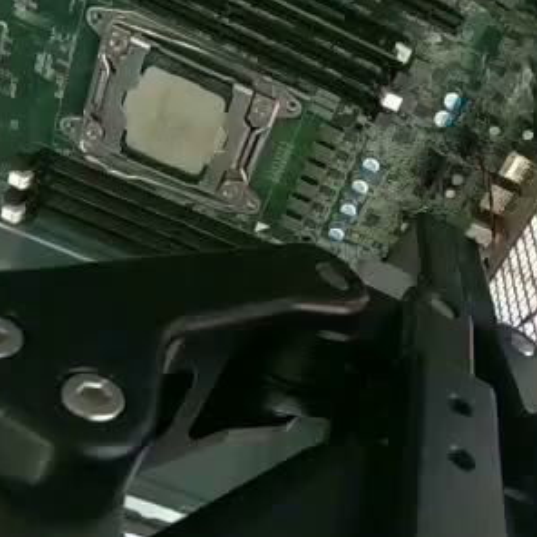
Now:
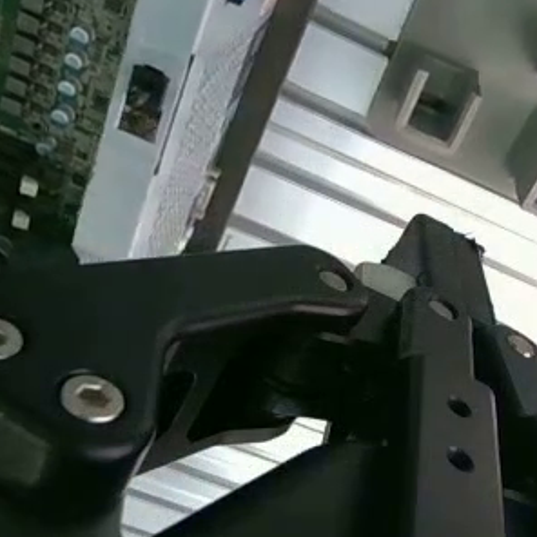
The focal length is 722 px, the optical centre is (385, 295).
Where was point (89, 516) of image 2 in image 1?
on the gripper
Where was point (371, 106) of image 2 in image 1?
out of view
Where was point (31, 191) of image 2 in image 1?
hidden
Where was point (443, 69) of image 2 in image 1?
out of view
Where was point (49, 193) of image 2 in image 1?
hidden
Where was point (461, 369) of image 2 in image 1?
on the gripper
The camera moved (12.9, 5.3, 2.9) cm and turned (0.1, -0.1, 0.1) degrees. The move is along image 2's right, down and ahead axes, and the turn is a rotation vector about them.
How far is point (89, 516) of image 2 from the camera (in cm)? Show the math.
In image 1: it moves with the camera, so can't triangulate
Estimated depth: about 7.4 cm
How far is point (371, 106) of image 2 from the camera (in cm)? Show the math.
In image 1: out of view, so can't triangulate
Estimated depth: about 35.1 cm
